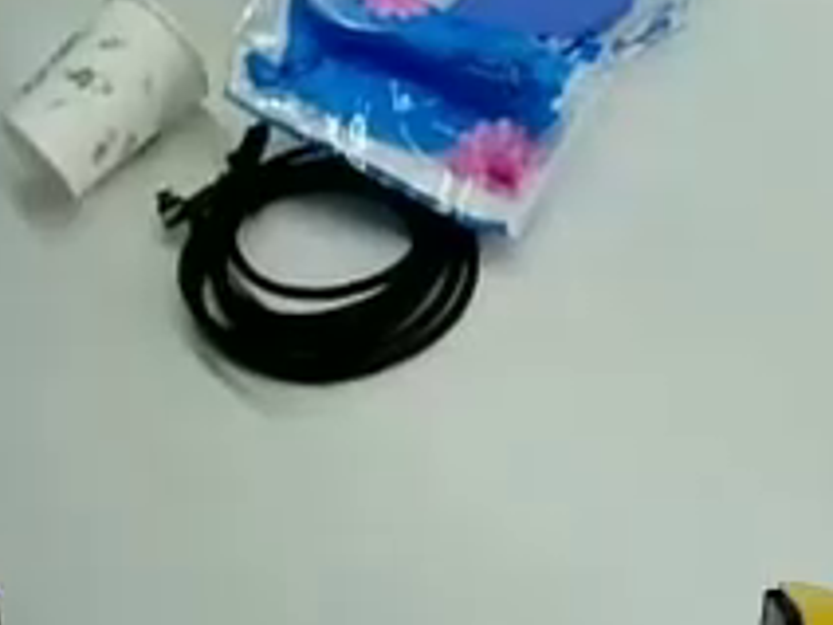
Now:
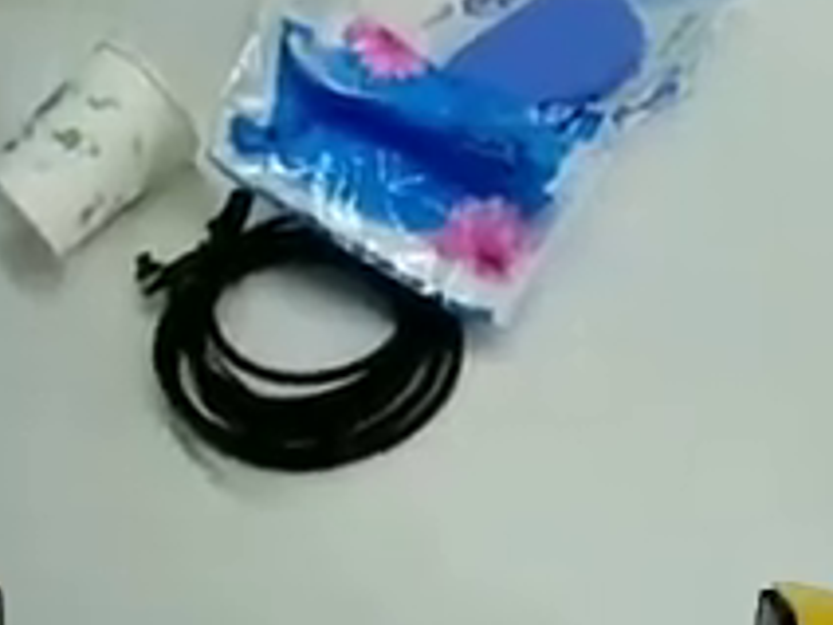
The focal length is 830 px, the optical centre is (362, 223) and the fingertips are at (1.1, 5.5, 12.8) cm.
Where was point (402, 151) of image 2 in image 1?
[413, 79]
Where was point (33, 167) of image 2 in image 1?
[48, 105]
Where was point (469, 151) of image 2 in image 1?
[477, 75]
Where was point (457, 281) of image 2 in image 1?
[470, 196]
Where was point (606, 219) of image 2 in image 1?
[608, 140]
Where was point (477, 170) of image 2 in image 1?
[485, 94]
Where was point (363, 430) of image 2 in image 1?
[385, 340]
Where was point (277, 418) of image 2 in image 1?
[299, 332]
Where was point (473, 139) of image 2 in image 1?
[480, 63]
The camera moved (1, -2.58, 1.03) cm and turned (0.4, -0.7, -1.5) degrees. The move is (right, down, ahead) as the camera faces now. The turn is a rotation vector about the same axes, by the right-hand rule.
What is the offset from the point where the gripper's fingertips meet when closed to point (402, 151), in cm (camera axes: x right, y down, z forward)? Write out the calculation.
Same point in image 1: (413, 79)
Lens distortion: small
Corrected for the turn = (413, 79) rotated by (-0.4, 0.7, 1.5) degrees = (427, 86)
Shift in y = 86 - 151 = -65 px
Pixels from centre = 86 - 223 = -137 px
Depth = (focal length × move down - pixels from centre × move ahead) / shift = (830 × (-2.58) - (-137) × 1.03) / (-65) = (-2141.4 - (-141.11)) / (-65) = -2000.29 / (-65) = 30.8 cm
Right of the camera = (x - centre x) × depth / focal length = (402 - 362) × 30.8 / 830 = 1.5 cm
Down from the camera = (y - centre y) × depth / focal length = (151 - 223) × 30.8 / 830 = -2.7 cm
From the fingertips = (right, down, depth) - fingertips = (1.5, -2.7, 30.8) - (1.1, 5.5, 12.8) = (0.4, -8.2, 18.0) cm
Would the fingertips close on that exact spot? no
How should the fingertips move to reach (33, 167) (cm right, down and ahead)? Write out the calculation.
Same point in image 1: (48, 105)
Lens distortion: large, but it mostly cancels out here
Corrected for the turn = (48, 105) rotated by (-0.4, 0.7, 1.5) degrees = (63, 103)
Shift in y = 103 - 167 = -64 px
Pixels from centre = 103 - 223 = -120 px
Depth = (focal length × move down - pixels from centre × move ahead) / shift = (830 × (-2.58) - (-120) × 1.03) / (-64) = (-2141.4 - (-123.6)) / (-64) = -2017.8 / (-64) = 31.5 cm
Right of the camera ≈ -13.3 cm
Down from the camera ≈ -2.3 cm
From the fingertips = (right, down, depth) - fingertips = (-13.3, -2.3, 31.5) - (1.1, 5.5, 12.8) = (-14.4, -7.8, 18.7) cm
Would the fingertips close on that exact spot? no
